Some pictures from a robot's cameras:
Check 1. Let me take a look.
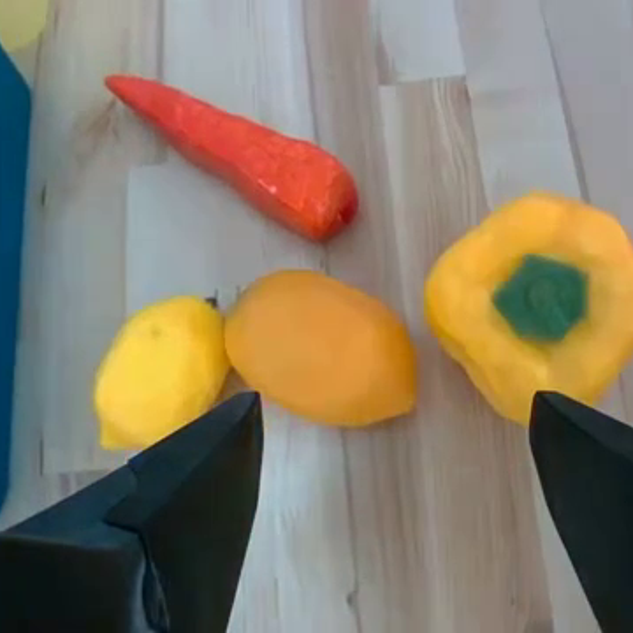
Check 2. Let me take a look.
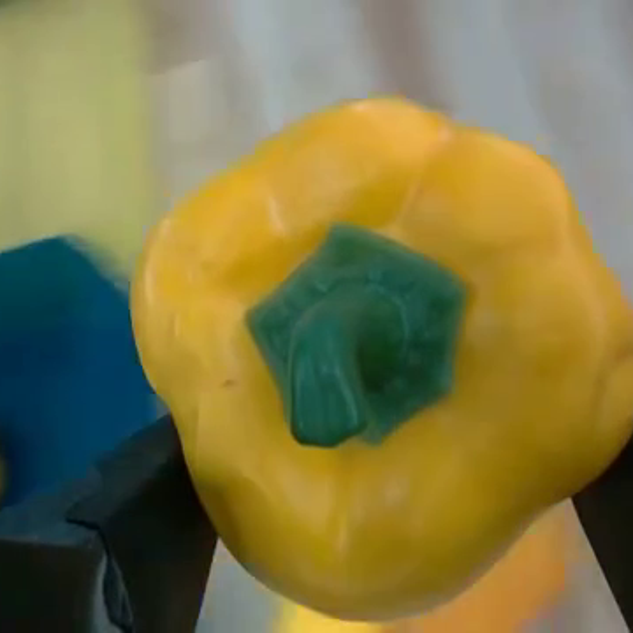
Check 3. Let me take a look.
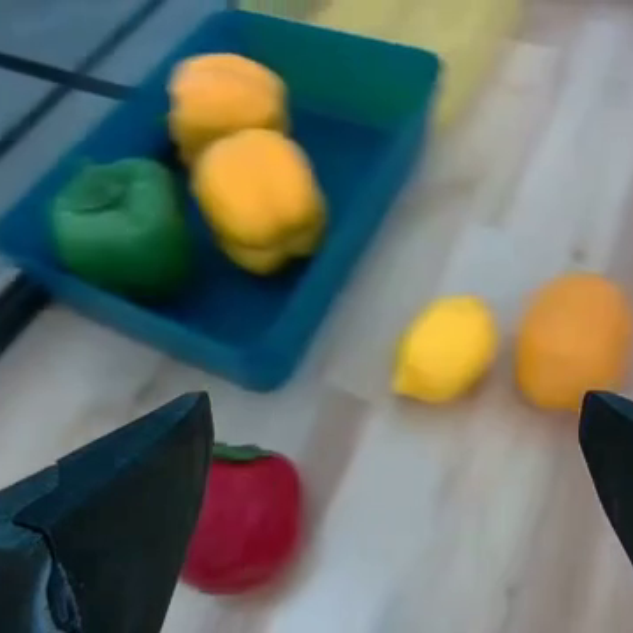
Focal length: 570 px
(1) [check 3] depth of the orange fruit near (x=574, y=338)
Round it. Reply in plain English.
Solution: The orange fruit near (x=574, y=338) sits about 28 centimeters away.
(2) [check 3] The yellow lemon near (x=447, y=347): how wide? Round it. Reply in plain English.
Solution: It measures about 5 centimeters.
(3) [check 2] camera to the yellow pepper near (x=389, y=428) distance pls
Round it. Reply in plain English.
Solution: Somewhere near 7 centimeters.
